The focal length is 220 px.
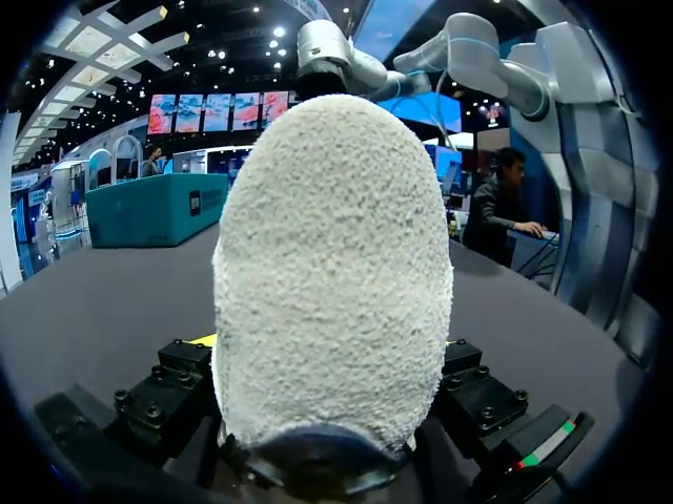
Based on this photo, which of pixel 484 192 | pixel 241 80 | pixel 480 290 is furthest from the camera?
pixel 241 80

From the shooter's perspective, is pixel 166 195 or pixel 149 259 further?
pixel 166 195

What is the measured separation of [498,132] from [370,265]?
15.094ft

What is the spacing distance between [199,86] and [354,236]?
6085mm

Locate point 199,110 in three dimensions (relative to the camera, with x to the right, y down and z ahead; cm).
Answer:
(-306.7, -332.4, 380.5)

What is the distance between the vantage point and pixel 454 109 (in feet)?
7.545

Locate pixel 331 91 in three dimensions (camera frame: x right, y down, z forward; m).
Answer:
(0.003, -0.226, 0.256)

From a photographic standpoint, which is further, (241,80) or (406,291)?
(241,80)

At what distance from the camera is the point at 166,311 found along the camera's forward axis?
0.168m

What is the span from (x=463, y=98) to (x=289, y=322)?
511.3 centimetres

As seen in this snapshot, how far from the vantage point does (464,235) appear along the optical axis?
1.390 metres

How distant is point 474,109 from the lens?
305.2 centimetres

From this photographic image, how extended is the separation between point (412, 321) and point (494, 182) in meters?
1.636

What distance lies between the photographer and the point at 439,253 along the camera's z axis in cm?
5.3

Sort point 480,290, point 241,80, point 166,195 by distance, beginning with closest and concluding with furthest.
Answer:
point 480,290
point 166,195
point 241,80

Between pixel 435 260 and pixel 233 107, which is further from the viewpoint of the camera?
pixel 233 107

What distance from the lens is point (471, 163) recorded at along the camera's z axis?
350.3 centimetres

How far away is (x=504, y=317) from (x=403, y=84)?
0.515 metres

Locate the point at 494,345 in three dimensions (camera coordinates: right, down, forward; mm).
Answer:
(140, 80, 137)

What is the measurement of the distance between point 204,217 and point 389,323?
55.3 cm

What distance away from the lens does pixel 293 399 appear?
0.044m

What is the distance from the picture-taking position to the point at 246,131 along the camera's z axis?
14.375ft

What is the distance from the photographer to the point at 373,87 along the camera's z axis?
0.370 m
